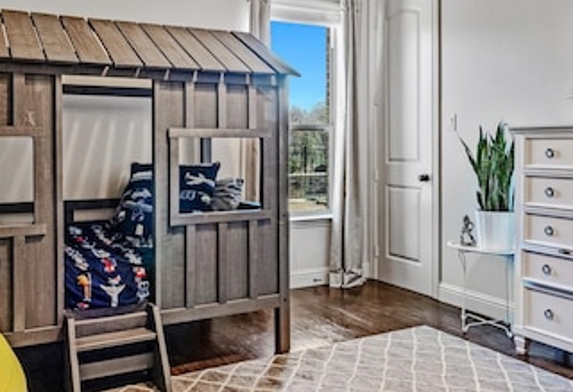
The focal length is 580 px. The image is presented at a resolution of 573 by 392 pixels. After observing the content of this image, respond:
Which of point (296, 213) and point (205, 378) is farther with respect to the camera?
point (296, 213)

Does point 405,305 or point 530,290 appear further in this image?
point 405,305

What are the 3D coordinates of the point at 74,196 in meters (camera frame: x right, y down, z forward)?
(-1.49, 0.00, 3.87)

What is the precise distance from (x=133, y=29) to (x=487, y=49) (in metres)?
2.41

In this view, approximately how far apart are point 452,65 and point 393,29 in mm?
668

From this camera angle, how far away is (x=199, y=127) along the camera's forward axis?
2860 millimetres

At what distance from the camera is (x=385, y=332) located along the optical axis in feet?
12.0

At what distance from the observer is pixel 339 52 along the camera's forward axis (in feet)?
15.5

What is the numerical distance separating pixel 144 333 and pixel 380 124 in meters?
2.86

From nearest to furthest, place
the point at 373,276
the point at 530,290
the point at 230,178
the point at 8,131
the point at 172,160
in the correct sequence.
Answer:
the point at 8,131
the point at 172,160
the point at 530,290
the point at 230,178
the point at 373,276

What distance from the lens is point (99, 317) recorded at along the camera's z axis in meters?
2.66

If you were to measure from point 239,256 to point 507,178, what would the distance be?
5.75ft

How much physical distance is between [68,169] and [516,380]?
114 inches

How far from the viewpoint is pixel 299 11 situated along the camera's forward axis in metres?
4.58

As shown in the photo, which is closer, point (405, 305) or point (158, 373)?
point (158, 373)

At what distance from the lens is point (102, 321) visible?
2.65m

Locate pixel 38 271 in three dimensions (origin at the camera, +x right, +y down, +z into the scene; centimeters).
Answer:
(-110, 33, 245)

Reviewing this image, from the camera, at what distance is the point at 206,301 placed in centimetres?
296

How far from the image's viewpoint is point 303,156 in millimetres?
4868

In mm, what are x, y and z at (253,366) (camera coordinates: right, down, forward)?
(-185, 861, 3018)

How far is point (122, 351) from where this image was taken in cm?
297

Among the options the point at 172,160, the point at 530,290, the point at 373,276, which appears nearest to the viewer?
the point at 172,160

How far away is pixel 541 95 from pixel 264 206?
1.89 m
